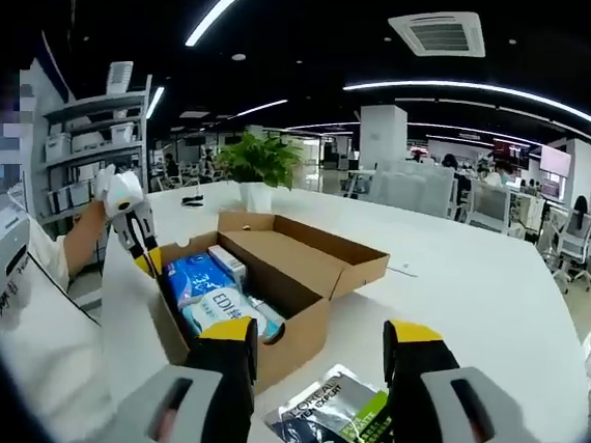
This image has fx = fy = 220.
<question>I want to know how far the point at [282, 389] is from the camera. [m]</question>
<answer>about 0.195 m</answer>
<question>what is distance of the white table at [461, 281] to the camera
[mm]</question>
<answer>about 368 mm</answer>
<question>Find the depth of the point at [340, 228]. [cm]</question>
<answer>about 71.4 cm</answer>
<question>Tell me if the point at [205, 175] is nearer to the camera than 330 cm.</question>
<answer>no</answer>
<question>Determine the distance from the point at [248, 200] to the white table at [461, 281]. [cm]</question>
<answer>about 81.8 cm</answer>
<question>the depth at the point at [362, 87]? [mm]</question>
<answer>about 3630 mm</answer>
